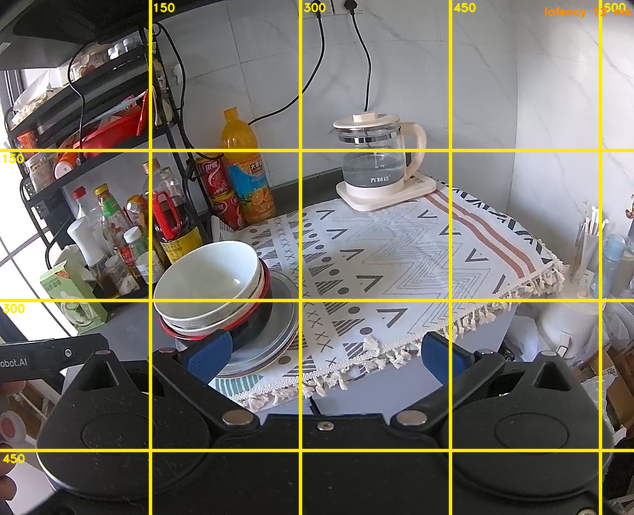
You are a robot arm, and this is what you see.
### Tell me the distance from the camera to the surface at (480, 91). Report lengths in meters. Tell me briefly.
Maybe 0.781 m.

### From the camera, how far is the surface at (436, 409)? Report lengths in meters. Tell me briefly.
Roughly 0.058 m.

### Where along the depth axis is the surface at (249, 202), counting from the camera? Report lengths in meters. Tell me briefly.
0.666 m or so.

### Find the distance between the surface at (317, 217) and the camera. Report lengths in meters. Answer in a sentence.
The depth is 0.671 m.

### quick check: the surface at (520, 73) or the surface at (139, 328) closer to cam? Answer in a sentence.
The surface at (139, 328) is closer.

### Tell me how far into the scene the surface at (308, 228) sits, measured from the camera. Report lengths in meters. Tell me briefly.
Looks like 0.644 m.

